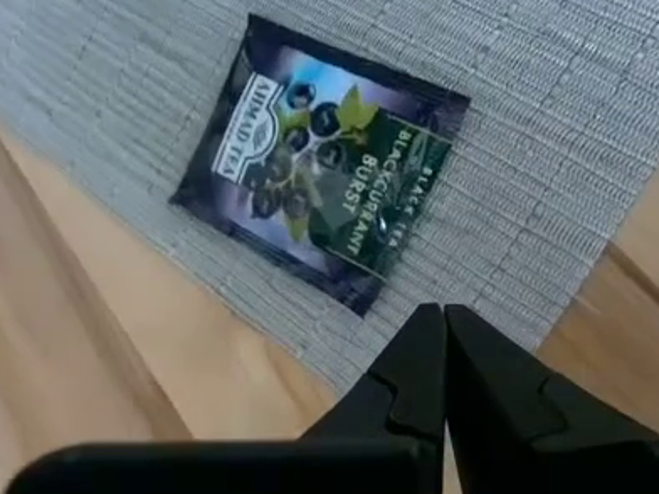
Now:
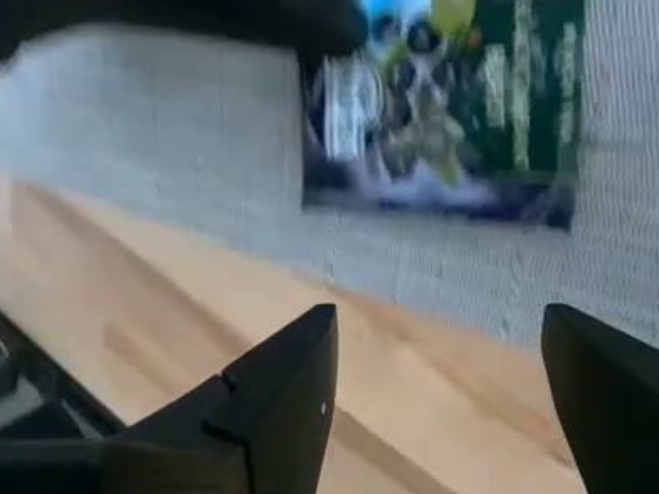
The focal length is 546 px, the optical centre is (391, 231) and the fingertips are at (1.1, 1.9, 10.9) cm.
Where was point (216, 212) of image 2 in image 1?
[94, 161]
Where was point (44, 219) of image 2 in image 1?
out of view
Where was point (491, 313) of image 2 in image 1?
[294, 335]
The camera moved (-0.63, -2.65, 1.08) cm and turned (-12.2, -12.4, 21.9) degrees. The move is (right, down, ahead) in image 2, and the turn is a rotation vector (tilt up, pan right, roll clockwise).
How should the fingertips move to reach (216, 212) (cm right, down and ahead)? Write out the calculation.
Same point in image 1: (94, 161)
Lens distortion: small
With the camera's turn undone = (94, 161) rotated by (12.2, 12.4, -21.9) degrees = (200, 142)
Parallax in y = 142 - 212 = -70 px
Pixels from centre = 142 - 231 = -89 px
Depth = (focal length * move down - pixels from centre * move ahead) / parallax = (546 * (-2.65) - (-89) * 1.08) / (-70) = (-1446.9 - (-96.12)) / (-70) = -1350.78 / (-70) = 19.3 cm
Right of the camera = (x - centre x) * depth / focal length = (216 - 391) * 19.3 / 546 = -6.2 cm
Down from the camera = (y - centre y) * depth / focal length = (212 - 231) * 19.3 / 546 = -0.7 cm
Offset = (right, down, depth) - fingertips = (-6.2, -0.7, 19.3) - (1.1, 1.9, 10.9) = (-7.3, -2.6, 8.4) cm
Between the fingers? no
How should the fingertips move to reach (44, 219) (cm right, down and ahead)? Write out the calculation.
Same point in image 1: out of view, so can't triangulate
Estimated depth: about 23.7 cm
Right of the camera = (x - centre x) * depth / focal length = (44 - 391) * 23.7 / 546 = -15.1 cm
Down from the camera = (y - centre y) * depth / focal length = (219 - 231) * 23.7 / 546 = -0.5 cm
Offset = (right, down, depth) - fingertips = (-15.1, -0.5, 23.7) - (1.1, 1.9, 10.9) = (-16.2, -2.4, 12.8) cm
Between the fingers? no
